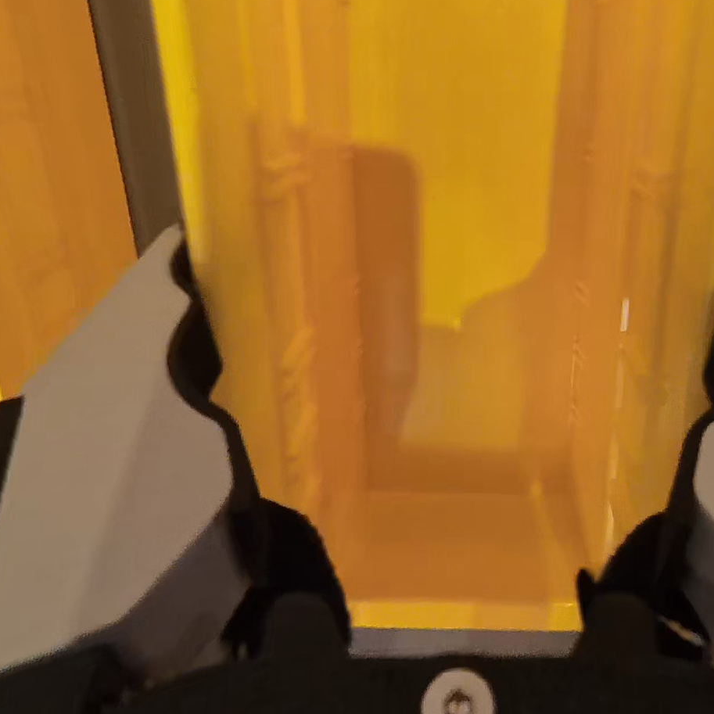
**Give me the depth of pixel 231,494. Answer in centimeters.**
7.7

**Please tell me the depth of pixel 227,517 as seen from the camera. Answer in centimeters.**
7.5

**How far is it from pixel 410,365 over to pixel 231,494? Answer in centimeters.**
15.5

